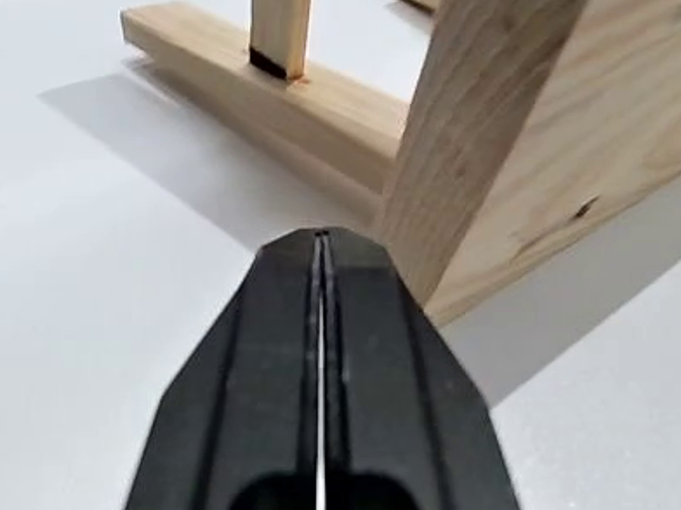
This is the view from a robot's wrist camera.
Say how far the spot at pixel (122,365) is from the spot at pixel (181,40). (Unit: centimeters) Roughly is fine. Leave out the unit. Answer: 17
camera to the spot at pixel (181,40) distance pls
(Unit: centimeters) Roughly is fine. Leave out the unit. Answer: 25
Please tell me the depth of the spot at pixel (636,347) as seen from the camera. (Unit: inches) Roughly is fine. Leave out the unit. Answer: 7
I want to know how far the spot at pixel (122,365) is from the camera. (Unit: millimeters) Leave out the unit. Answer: 164
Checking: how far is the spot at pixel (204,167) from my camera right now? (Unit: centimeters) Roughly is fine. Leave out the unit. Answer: 24
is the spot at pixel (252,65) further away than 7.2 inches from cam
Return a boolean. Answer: True
